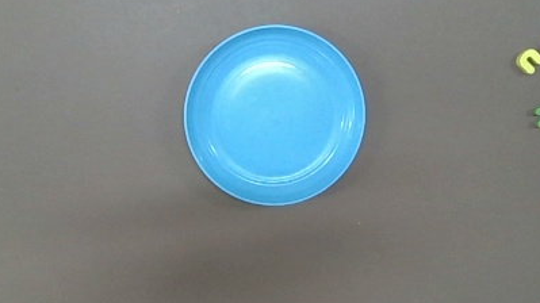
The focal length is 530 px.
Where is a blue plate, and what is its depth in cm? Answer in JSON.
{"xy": [274, 102], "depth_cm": 58.7}
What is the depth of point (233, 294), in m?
0.627
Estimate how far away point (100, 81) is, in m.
0.588
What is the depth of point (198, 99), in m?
0.576
